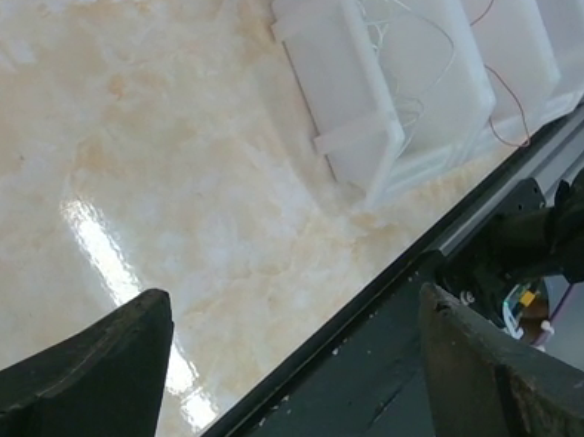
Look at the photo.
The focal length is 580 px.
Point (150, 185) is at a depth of 0.355 metres.
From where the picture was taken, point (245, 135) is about 0.405 metres away.
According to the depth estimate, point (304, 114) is 0.441 metres from the camera.
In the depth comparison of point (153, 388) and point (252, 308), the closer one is point (153, 388).
